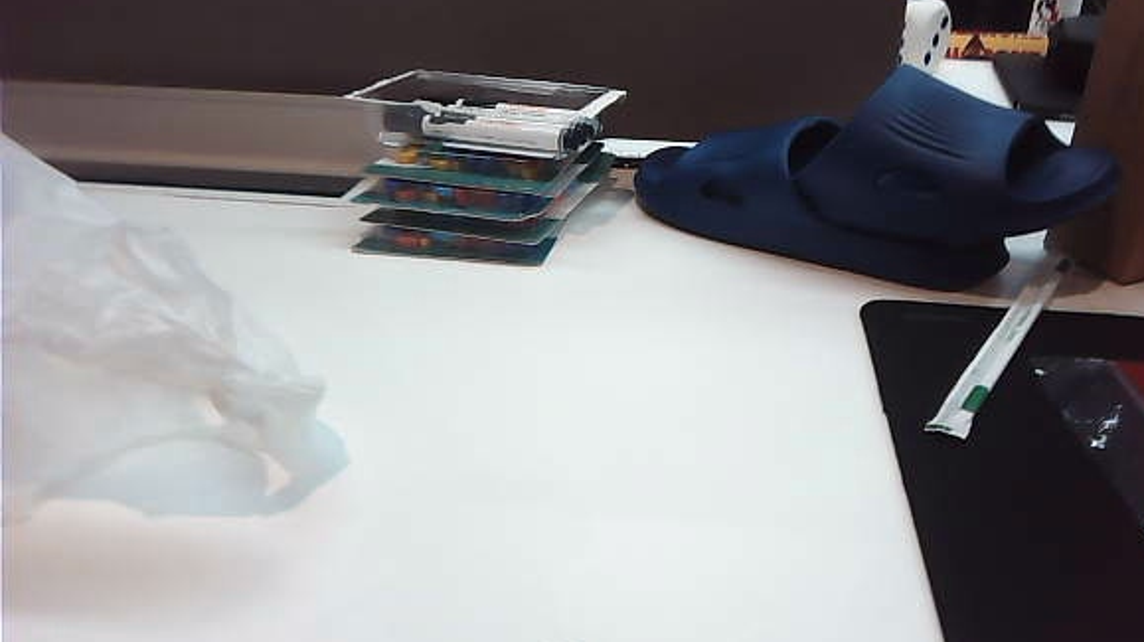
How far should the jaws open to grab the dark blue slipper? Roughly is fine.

94 millimeters

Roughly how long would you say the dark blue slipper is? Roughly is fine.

141 millimeters

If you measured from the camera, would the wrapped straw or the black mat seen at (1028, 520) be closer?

The black mat

